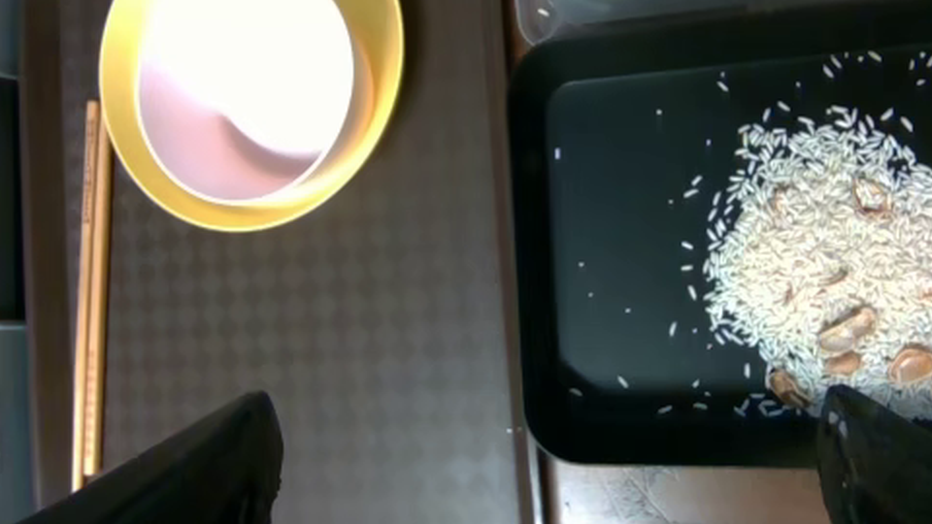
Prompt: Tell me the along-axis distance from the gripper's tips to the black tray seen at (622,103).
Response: About 23.1 cm along the axis.

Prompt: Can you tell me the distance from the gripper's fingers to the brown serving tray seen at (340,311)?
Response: About 26.5 cm.

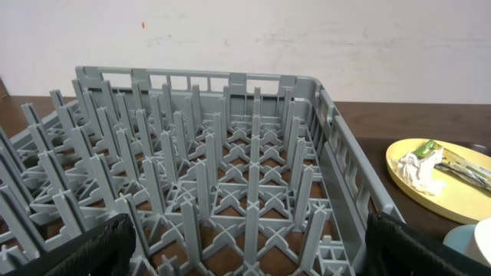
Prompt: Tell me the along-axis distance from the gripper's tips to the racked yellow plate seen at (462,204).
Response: About 18.6 cm along the axis.

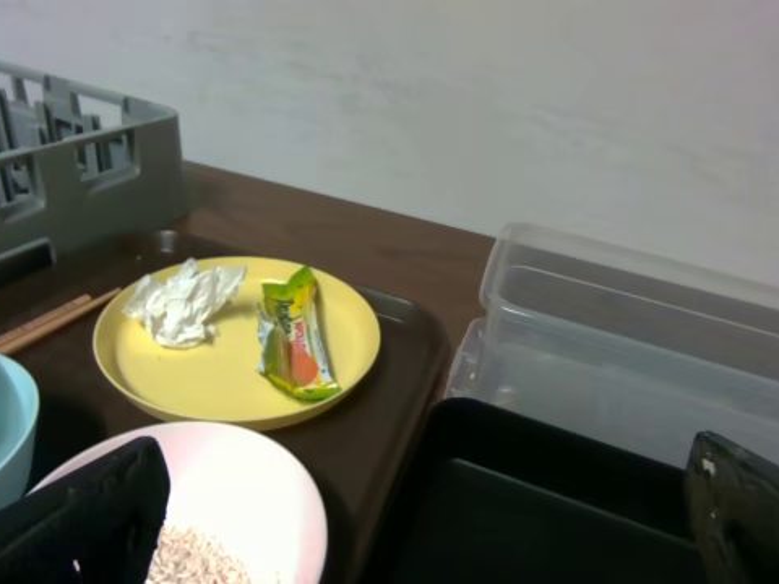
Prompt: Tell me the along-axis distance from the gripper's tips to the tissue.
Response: About 25.0 cm along the axis.

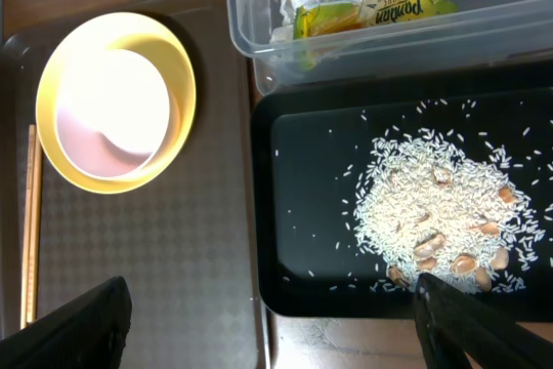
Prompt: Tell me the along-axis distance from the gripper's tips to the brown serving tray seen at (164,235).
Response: About 21.3 cm along the axis.

